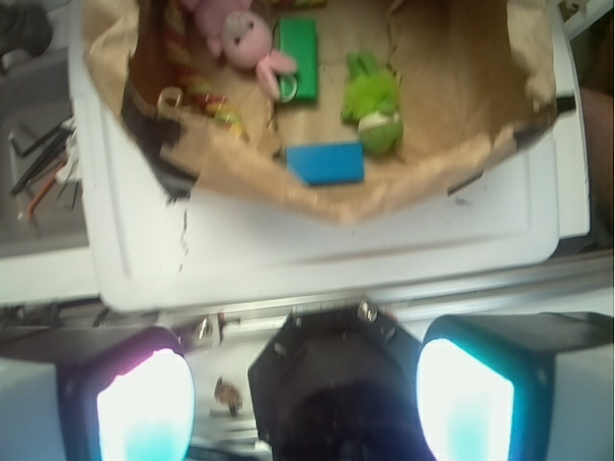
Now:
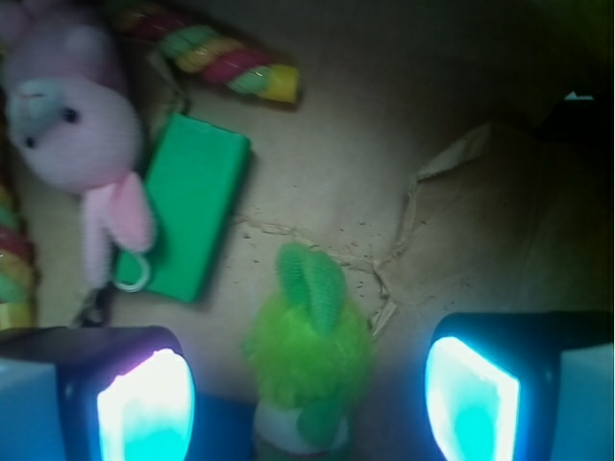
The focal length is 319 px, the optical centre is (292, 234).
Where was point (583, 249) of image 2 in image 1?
[471, 19]
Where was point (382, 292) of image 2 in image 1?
[393, 71]
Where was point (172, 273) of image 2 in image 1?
[303, 85]
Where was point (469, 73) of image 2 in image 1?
out of view
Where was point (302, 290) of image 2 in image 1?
[360, 66]
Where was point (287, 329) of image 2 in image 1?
[360, 82]
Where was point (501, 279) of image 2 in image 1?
[443, 48]
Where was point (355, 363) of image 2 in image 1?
[390, 84]
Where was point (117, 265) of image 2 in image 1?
[281, 88]
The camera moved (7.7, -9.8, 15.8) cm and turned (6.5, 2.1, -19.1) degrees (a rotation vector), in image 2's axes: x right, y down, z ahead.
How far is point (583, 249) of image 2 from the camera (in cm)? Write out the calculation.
Match in image 1: (471, 19)
Lens distortion: too large to triangulate
Estimated depth ≈ 10.8 cm
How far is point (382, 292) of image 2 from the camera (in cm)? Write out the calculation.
Match in image 1: (393, 71)
Lens distortion: small
With the camera's turn undone = (393, 71) rotated by (-6.5, -2.1, 19.1) degrees = (416, 152)
Parallax in y = 152 - 292 = -140 px
Pixels from centre = 152 - 234 = -82 px
Depth = (focal length × move down - pixels from centre × move ahead) / parallax = (319 × (-9.8) - (-82) × 15.8) / (-140) = (-3126.2 - (-1295.6)) / (-140) = -1830.6 / (-140) = 13.1 cm
